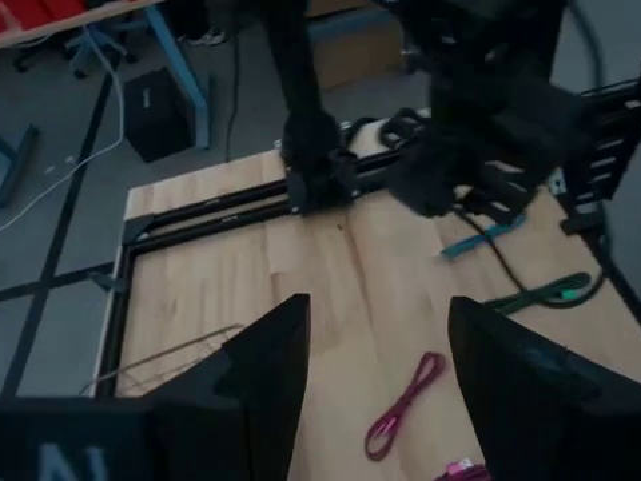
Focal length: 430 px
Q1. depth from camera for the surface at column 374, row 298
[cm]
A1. Roughly 63.9 centimetres from the viewpoint.

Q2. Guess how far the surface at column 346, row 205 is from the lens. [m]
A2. Its depth is about 0.766 metres.

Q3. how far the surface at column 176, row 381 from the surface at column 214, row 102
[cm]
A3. Straight line: 284.1 centimetres.

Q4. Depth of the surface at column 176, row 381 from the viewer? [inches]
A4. I'd estimate 2.6 inches.

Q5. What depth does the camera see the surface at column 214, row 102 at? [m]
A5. It's 2.698 metres away.

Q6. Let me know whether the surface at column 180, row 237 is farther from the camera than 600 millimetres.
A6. yes

